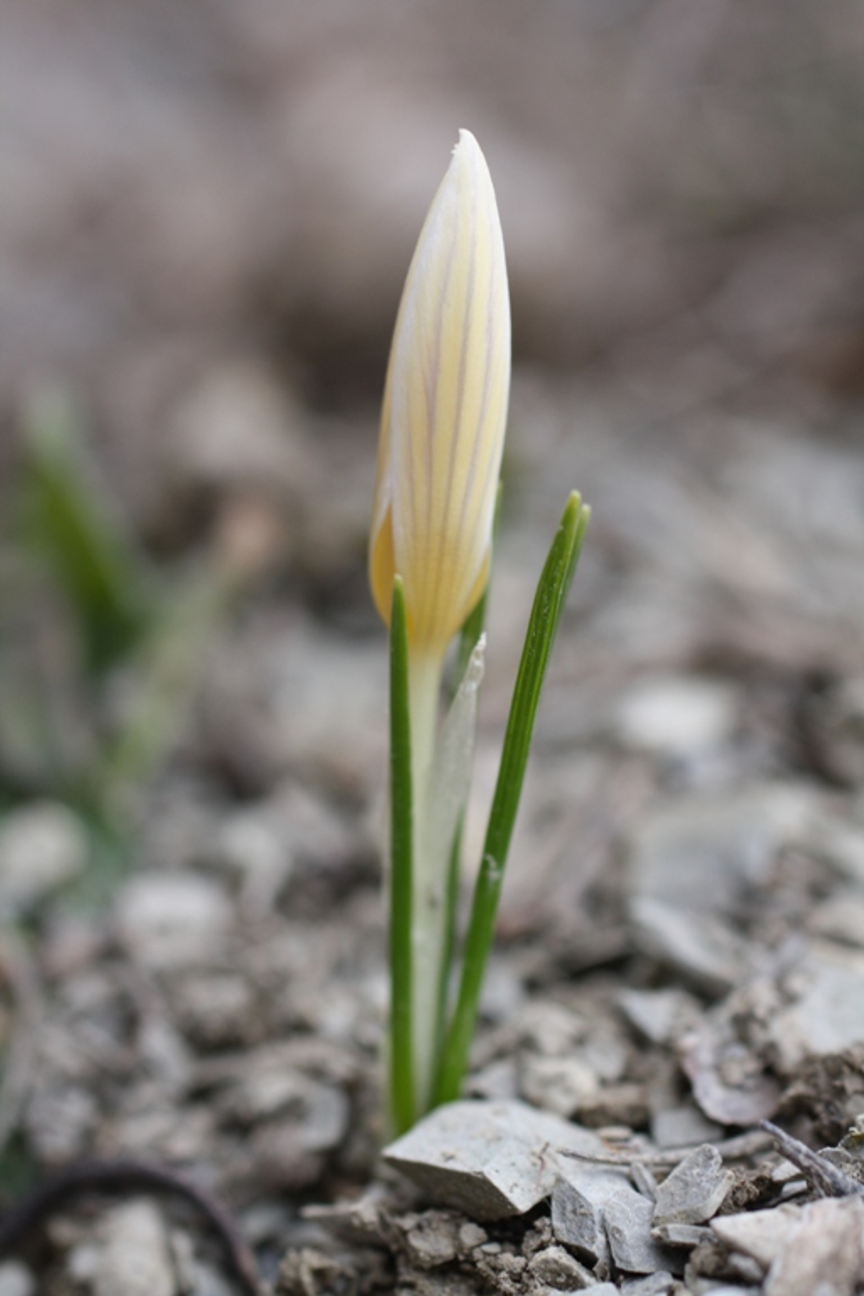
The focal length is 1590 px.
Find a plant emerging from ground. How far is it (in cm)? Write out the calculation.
Position in the image: (444, 610)
Edges: (404, 1129), (464, 130)
Apparent size = √((464 - 404)² + (1129 - 130)²) = 1001 px
Real size ≈ 6.9 cm
Depth = focal length × real size / apparent size = 1590 × 6.9 / 1001 = 11.0 cm
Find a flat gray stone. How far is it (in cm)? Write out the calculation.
Position in the image: (488, 1156)
Edges: (387, 1161), (601, 1148)
Apparent size = √((601 - 387)² + (1161 - 1148)²) = 214 px
Real size ≈ 1.5 cm
Depth = focal length × real size / apparent size = 1590 × 1.5 / 214 = 11.1 cm
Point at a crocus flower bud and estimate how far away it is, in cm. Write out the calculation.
Position in the image: (446, 409)
Edges: (421, 652), (466, 130)
Apparent size = √((466 - 421)² + (652 - 130)²) = 524 px
Real size ≈ 3.5 cm
Depth = focal length × real size / apparent size = 1590 × 3.5 / 524 = 10.6 cm
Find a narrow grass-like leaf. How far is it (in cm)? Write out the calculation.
Position in the image: (512, 790)
Edges: (446, 1099), (572, 496)
Apparent size = √((572 - 446)² + (1099 - 496)²) = 616 px
Real size ≈ 4.2 cm
Depth = focal length × real size / apparent size = 1590 × 4.2 / 616 = 10.8 cm
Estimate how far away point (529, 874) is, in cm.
15.6
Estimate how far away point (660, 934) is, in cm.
13.6
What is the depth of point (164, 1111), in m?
0.136
